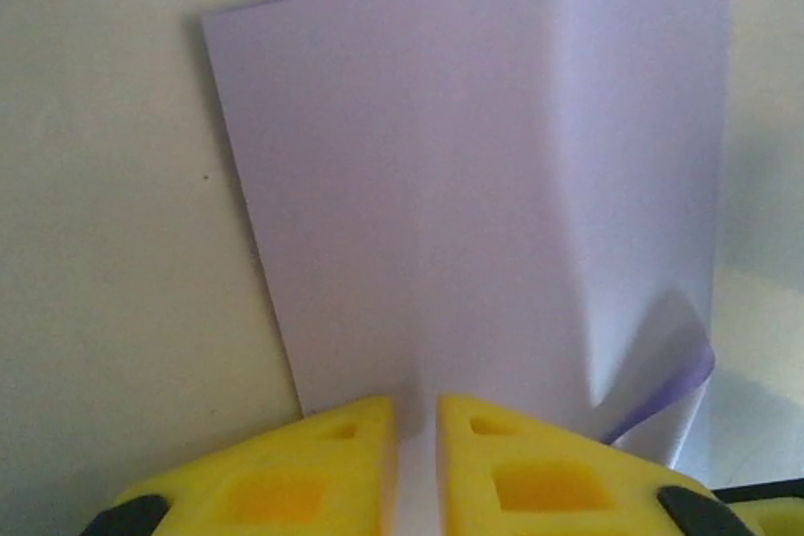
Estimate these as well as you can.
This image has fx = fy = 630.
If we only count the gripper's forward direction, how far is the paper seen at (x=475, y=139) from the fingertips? The paper seen at (x=475, y=139) is 1.6 cm ahead.
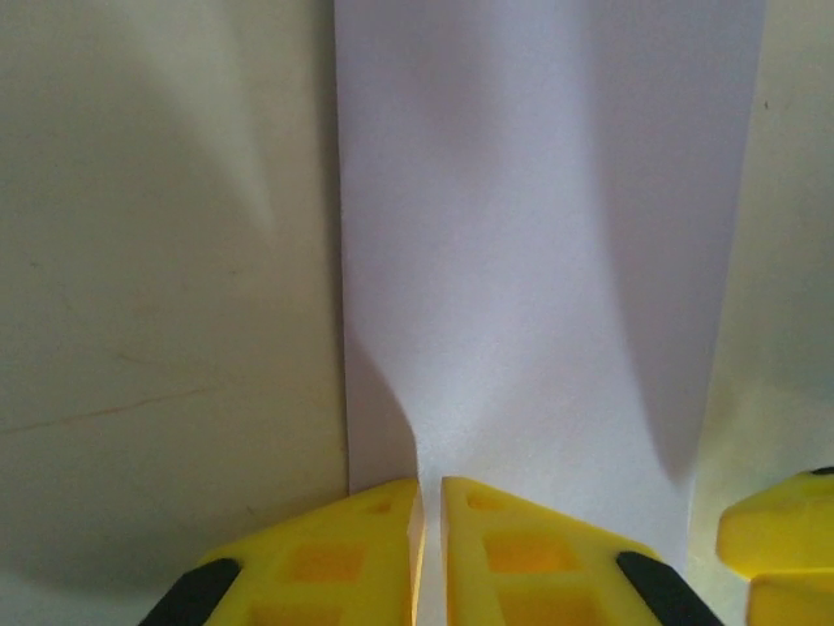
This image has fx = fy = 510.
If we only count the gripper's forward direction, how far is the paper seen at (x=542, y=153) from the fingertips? The paper seen at (x=542, y=153) is 2.3 cm ahead.
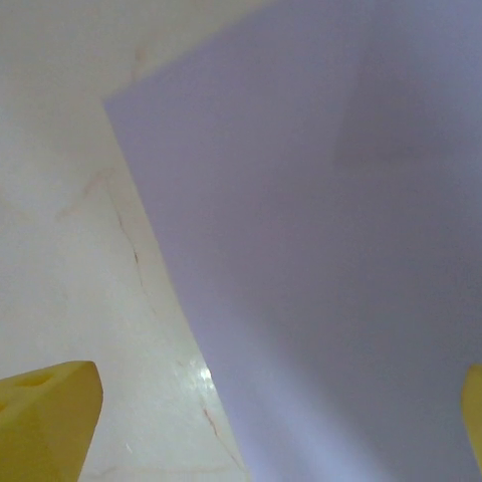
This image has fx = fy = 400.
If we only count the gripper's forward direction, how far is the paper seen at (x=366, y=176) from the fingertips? The paper seen at (x=366, y=176) is 4.3 cm ahead.
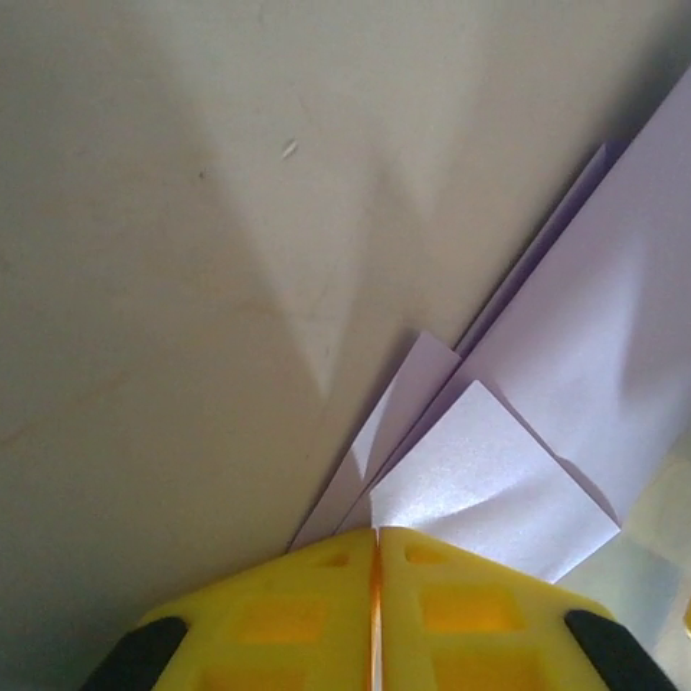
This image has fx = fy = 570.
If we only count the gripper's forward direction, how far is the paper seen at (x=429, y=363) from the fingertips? The paper seen at (x=429, y=363) is 1.1 cm ahead.
